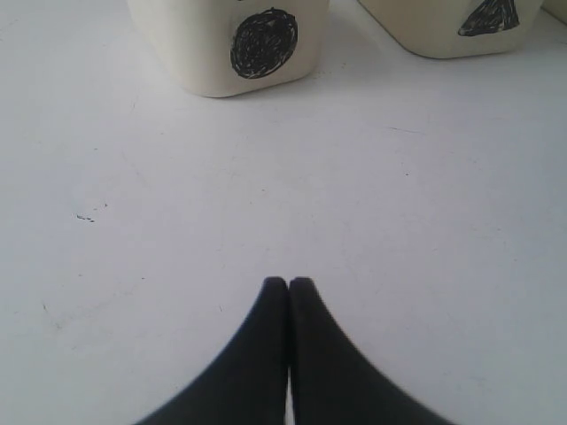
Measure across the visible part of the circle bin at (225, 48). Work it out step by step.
Physical size ≈ 15.9 cm
Edges: (154, 48), (320, 48)
Apparent size = 320 − 154 = 166 px
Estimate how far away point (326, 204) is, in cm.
32.2
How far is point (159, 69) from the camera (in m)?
0.45
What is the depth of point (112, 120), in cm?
38.5
